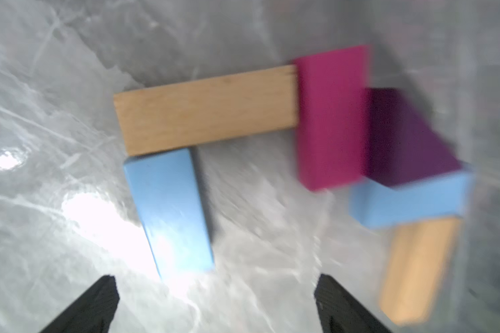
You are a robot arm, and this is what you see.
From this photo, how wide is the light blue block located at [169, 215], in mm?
About 30 millimeters, judging by the image.
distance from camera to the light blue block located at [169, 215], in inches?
It's 4.2 inches away.
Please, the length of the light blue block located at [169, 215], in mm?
Around 62 millimeters, longest side.
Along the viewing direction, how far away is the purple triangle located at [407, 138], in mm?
Maybe 98 millimeters.
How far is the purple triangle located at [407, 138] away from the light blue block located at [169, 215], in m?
Estimated: 0.112 meters.
